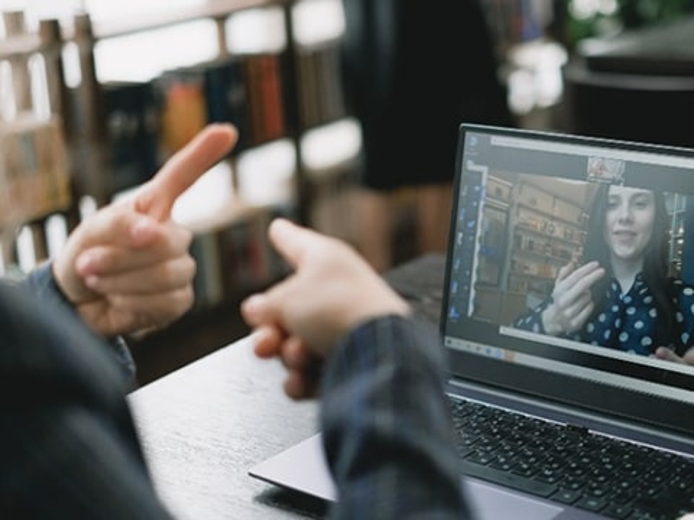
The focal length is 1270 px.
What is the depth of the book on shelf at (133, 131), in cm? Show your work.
Edges: (125, 82), (136, 186)
Actual span ≈ 29.4 cm
Apparent span = √((136 - 125)² + (186 - 82)²) = 105 px
Distance = focal length · actual span / apparent span = 1270 · 29.4 / 105 = 355.6 cm
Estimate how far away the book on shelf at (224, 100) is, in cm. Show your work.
Edges: (226, 58), (235, 154)
Actual span ≈ 29.5 cm
Apparent span = √((235 - 226)² + (154 - 58)²) = 96 px
Distance = focal length · actual span / apparent span = 1270 · 29.5 / 96 = 390.3 cm
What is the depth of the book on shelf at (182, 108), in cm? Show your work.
Edges: (177, 69), (181, 148)
Actual span ≈ 23.1 cm
Apparent span = √((181 - 177)² + (148 - 69)²) = 79 px
Distance = focal length · actual span / apparent span = 1270 · 23.1 / 79 = 371.4 cm
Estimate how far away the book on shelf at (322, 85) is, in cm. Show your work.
Edges: (316, 45), (324, 124)
Actual span ≈ 26.2 cm
Apparent span = √((324 - 316)² + (124 - 45)²) = 79 px
Distance = focal length · actual span / apparent span = 1270 · 26.2 / 79 = 421.2 cm
